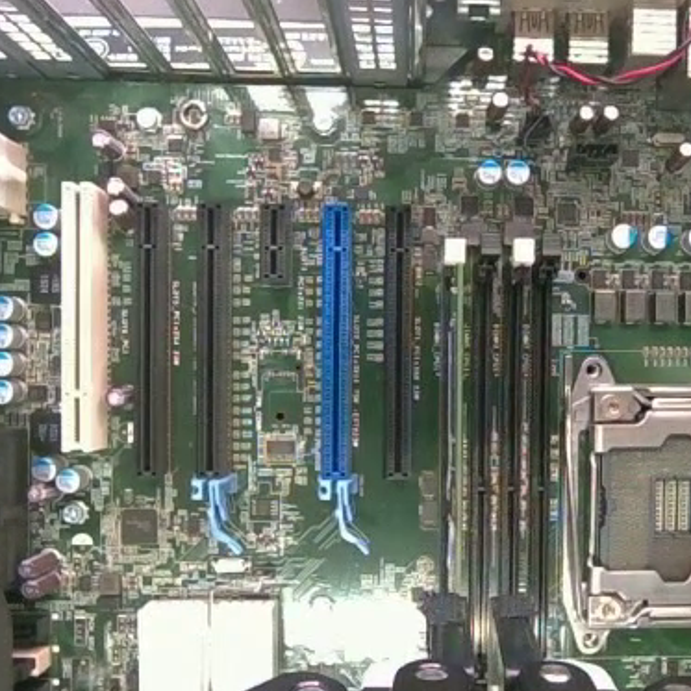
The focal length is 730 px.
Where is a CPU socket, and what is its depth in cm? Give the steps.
Pixel: (677, 540)
Opposite edges: (678, 386), (678, 625)
Size in pixels = 625 − 386 = 239 px
Physical size ≈ 8.2 cm
Depth = focal length × physical size ÷ size in pixels = 730 × 8.2 ÷ 239 = 25.0 cm
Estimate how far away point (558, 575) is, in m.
0.252
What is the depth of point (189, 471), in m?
0.246
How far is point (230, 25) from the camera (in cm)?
20.7
